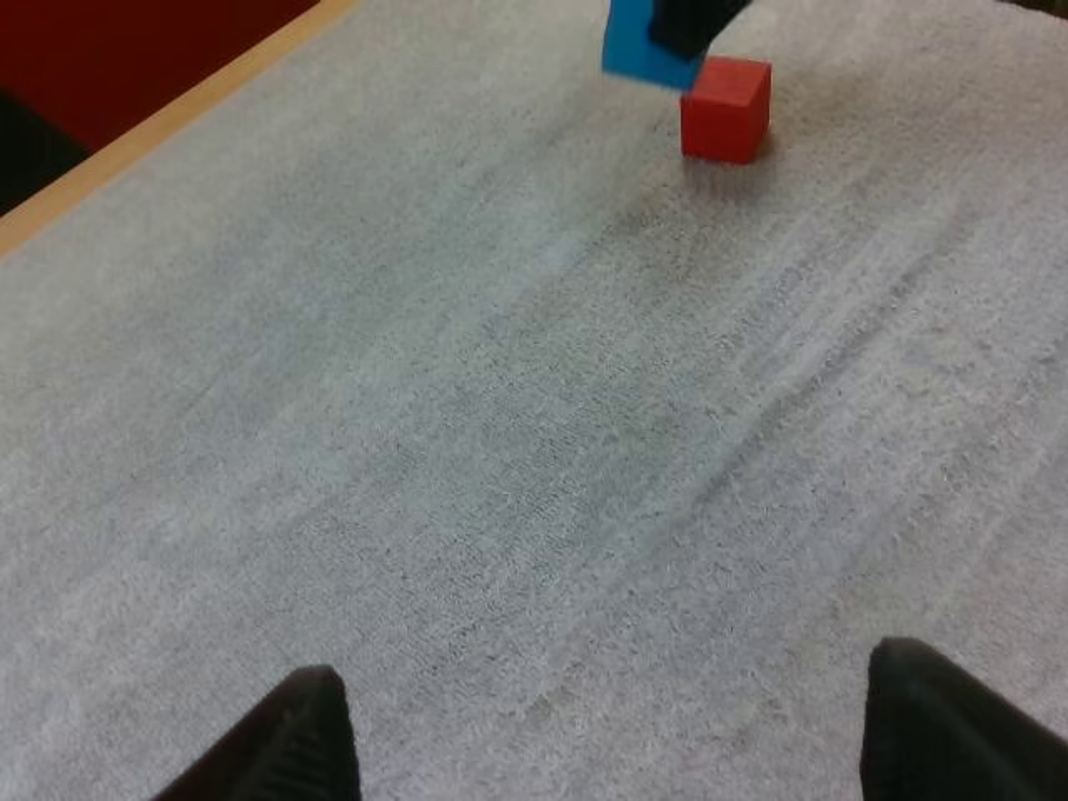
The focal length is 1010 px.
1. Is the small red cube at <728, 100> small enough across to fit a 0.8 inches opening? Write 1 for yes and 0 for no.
0
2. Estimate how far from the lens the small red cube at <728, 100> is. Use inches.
~21.5 inches
